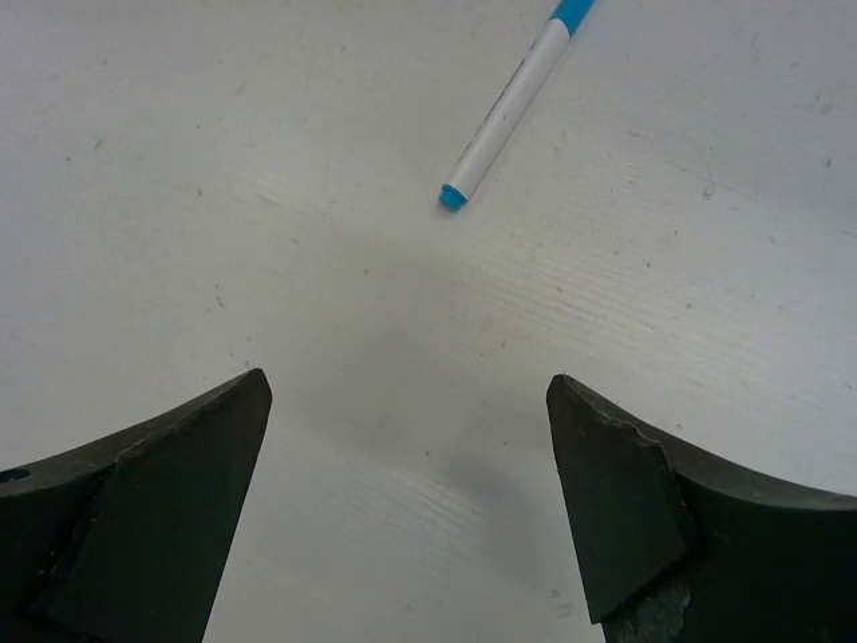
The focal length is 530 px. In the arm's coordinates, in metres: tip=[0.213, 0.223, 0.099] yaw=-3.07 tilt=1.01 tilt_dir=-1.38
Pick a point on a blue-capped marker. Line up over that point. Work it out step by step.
Blue-capped marker: pixel (516, 107)
Going straight down, the gripper lands at: (450, 389)
Gap right in the image ≈ 0.031 m
Gap up in the image ≈ 0.123 m
Image right, in the arm's axes = (cos(yaw), sin(yaw)) = (cos(-3.07), sin(-3.07)) = (-0.997, -0.072)
Image up, in the arm's axes = (-sin(yaw), cos(yaw)) = (0.072, -0.997)
Move = gap right × image right + gap up × image up = 0.031 × (-0.997, -0.072) + 0.123 × (0.072, -0.997) = (-0.022, -0.125) m
New position = tip + move = (0.213, 0.223) + (-0.022, -0.125) = (0.191, 0.098) m
Length of the move = √((-0.022)² + (-0.125)²) = 0.127 m
Already lined up (within 0.02 m)? 0.127 ≥ 0.02, so no
